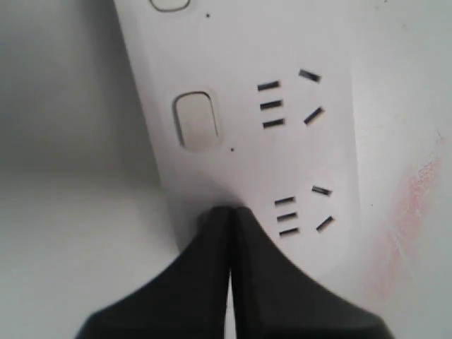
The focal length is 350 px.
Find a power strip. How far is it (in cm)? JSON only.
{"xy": [244, 82], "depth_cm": 10.6}
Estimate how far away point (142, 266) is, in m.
0.136
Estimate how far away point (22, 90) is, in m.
0.106
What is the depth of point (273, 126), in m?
0.113
